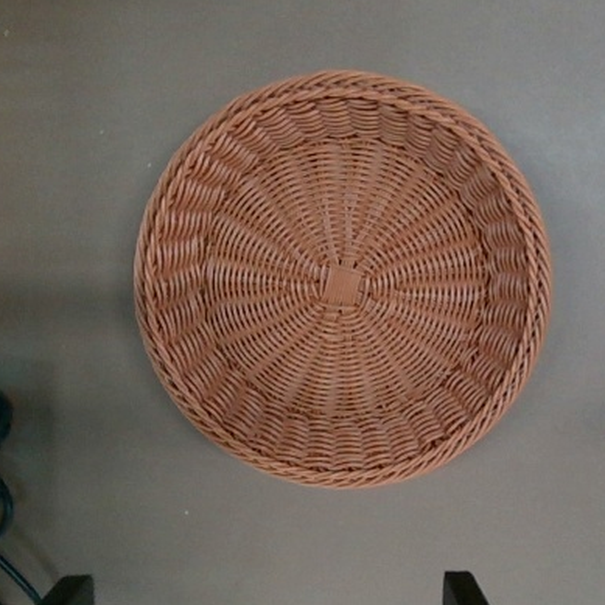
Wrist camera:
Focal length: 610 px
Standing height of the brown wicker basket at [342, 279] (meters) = 0.058
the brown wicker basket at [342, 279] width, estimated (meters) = 0.289
